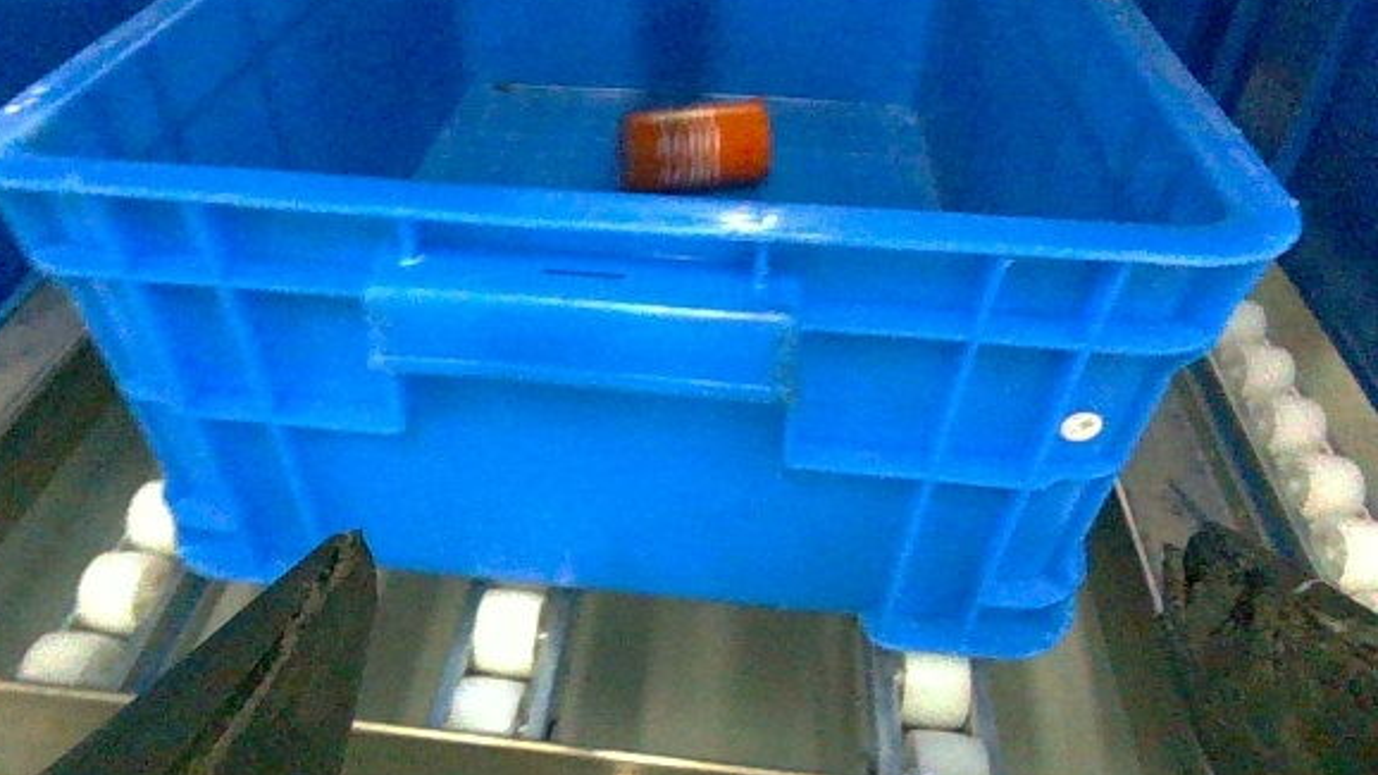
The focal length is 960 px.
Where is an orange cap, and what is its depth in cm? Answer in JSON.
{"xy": [692, 141], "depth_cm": 51.7}
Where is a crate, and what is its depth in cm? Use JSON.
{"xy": [640, 387], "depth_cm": 23.3}
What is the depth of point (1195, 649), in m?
0.09
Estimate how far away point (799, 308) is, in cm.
22.0
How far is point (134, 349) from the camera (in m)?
0.27
